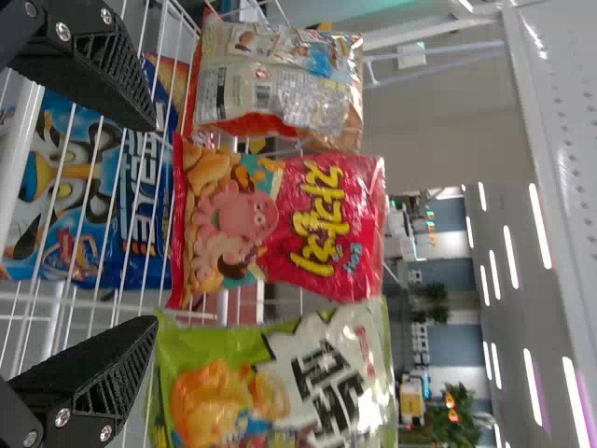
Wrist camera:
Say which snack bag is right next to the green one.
The red bag with the pink cartoon octopus is right next to the green one.
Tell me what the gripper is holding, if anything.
The gripper doesn't appear to be holding anything; its black fingers are open in front of the snack bags.
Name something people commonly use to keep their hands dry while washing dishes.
Rubber gloves
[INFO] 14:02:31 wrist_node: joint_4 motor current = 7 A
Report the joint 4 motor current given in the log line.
The joint 4 motor current is 7 A.
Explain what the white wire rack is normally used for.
It is normally used for storing or displaying goods, such as packaged snacks.
Could you estimate how far the point at (248, 125) is from the camera?
That's 414 mm.
